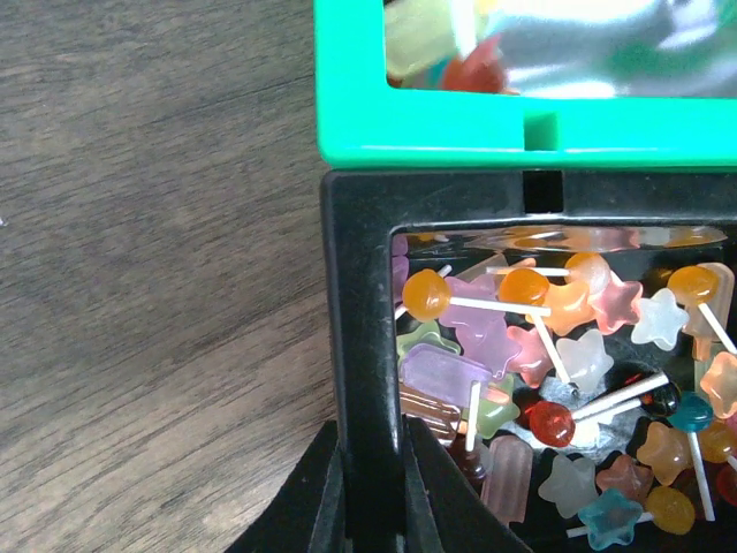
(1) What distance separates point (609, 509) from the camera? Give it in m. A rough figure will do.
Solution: 0.15 meters.
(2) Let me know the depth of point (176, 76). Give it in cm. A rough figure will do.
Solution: It's roughly 14 centimeters from the lens.
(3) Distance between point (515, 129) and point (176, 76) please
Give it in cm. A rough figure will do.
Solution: My estimate is 11 centimeters.
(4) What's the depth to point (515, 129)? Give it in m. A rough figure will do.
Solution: Looks like 0.07 meters.
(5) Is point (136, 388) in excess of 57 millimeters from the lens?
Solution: yes
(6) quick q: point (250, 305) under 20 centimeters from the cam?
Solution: yes
